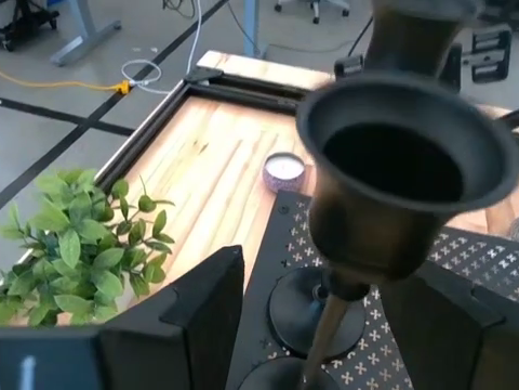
<question>depth from camera for the plant
Measure in cm. No need to be exact.</question>
<answer>about 28 centimetres</answer>
<question>Identify whether the plant is left or right of the gripper in the image.</question>
<answer>left</answer>
